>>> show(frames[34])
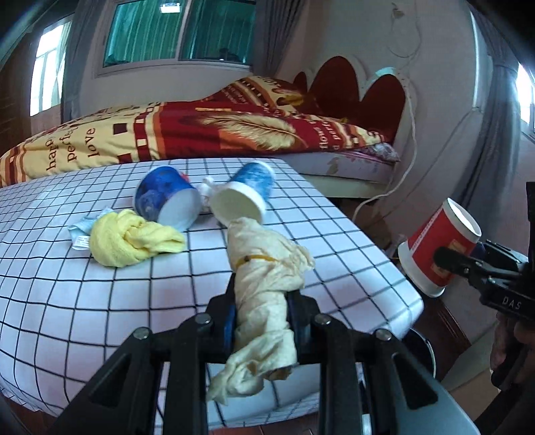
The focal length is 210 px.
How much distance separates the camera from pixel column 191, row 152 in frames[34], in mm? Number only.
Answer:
509
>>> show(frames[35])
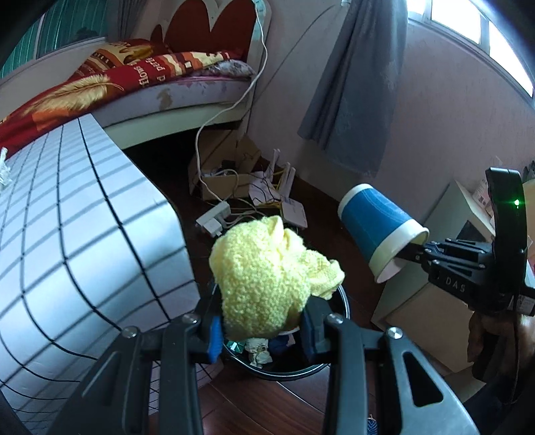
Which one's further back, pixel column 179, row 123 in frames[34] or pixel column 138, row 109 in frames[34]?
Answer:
pixel column 138, row 109 in frames[34]
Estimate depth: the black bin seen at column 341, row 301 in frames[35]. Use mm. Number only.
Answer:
328
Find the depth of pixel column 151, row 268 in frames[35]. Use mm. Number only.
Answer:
128
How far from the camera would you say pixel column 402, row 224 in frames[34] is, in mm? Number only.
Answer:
902
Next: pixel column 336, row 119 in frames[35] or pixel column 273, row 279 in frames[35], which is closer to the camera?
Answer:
pixel column 273, row 279 in frames[35]
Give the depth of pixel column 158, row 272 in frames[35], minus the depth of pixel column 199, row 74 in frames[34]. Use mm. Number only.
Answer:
-1305
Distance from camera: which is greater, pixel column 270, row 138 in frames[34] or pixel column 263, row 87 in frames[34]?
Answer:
pixel column 263, row 87 in frames[34]
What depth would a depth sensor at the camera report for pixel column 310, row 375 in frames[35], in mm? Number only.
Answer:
229
